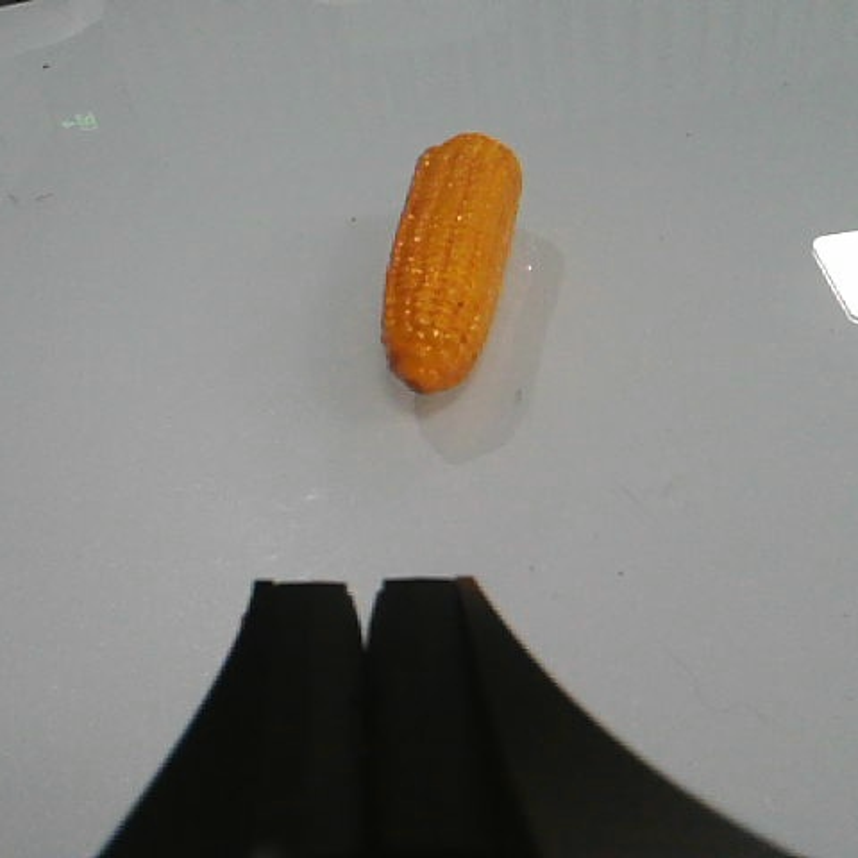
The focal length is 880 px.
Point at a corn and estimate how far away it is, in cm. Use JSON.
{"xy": [454, 261], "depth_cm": 31.7}
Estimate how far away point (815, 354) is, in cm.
30.2
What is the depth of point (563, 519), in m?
0.274
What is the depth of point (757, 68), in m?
0.447
